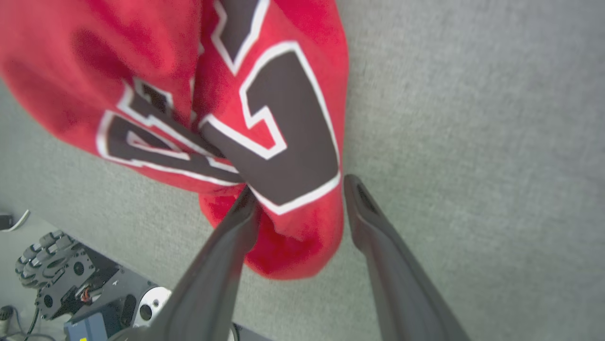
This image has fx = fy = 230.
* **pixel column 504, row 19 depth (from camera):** 0.105 m
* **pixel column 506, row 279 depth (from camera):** 0.106 m
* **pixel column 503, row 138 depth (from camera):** 0.104 m
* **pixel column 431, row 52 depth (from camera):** 0.110 m
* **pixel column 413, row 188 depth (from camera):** 0.112 m
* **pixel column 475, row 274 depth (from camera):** 0.109 m
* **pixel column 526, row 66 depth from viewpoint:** 0.103 m
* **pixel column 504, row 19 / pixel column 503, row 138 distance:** 0.058 m
